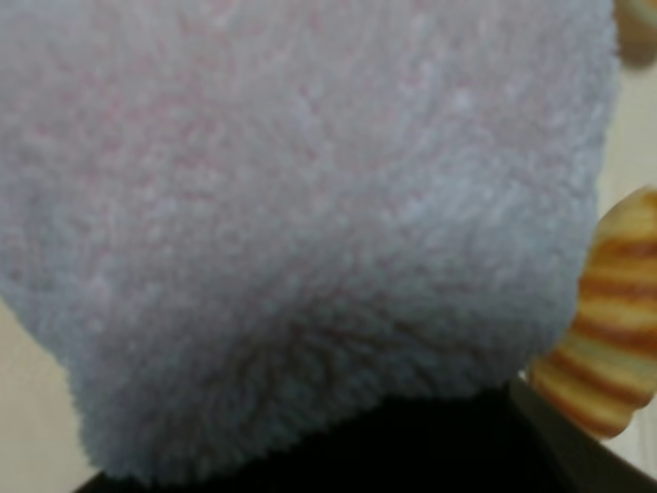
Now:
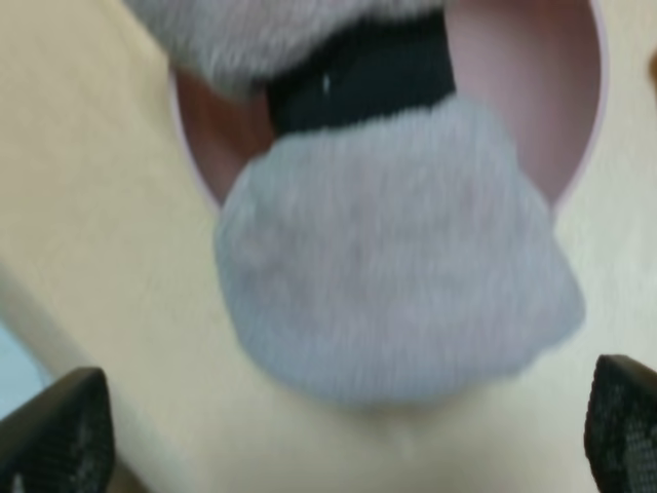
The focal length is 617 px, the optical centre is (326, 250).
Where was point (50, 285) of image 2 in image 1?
out of view
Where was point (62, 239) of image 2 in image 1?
out of view
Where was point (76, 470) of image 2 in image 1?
on the gripper
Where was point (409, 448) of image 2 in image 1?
out of view
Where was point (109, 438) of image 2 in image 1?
on the gripper
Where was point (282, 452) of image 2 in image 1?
out of view
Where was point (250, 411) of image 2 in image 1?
out of view
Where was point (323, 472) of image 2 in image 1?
out of view
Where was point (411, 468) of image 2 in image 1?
out of view
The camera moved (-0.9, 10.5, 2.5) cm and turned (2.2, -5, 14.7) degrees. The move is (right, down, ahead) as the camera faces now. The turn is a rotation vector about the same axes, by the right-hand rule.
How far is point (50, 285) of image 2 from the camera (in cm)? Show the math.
Match in image 1: out of view, so can't triangulate
Depth ≈ 28.6 cm
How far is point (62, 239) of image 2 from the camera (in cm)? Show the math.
Match in image 1: out of view, so can't triangulate
Depth ≈ 28.1 cm
